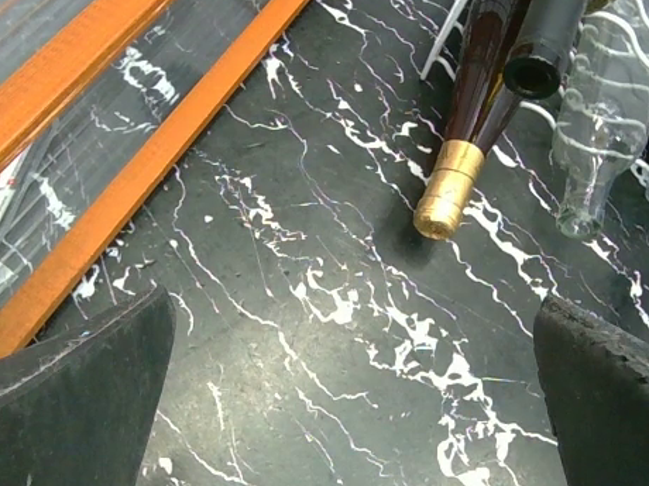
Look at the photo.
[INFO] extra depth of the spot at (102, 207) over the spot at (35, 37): 114 millimetres
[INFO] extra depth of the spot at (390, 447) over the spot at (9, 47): 123 millimetres
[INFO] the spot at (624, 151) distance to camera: 417 millimetres
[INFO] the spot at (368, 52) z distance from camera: 470 millimetres
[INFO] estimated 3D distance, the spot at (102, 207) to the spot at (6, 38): 130 millimetres
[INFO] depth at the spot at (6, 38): 237 millimetres
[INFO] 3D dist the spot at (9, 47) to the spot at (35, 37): 10 millimetres
